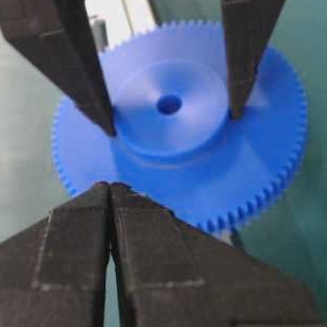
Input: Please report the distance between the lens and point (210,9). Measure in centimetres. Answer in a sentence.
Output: The camera sees point (210,9) at a depth of 54.4 cm.
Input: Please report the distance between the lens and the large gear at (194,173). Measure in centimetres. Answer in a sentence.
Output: The camera sees the large gear at (194,173) at a depth of 27.6 cm.
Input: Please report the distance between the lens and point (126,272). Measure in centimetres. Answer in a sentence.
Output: The camera sees point (126,272) at a depth of 10.6 cm.
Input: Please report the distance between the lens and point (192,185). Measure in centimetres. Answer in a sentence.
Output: The camera sees point (192,185) at a depth of 27.2 cm.
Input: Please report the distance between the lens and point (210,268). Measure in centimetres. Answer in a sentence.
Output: The camera sees point (210,268) at a depth of 10.2 cm.
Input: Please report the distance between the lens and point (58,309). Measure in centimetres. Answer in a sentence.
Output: The camera sees point (58,309) at a depth of 8.8 cm.
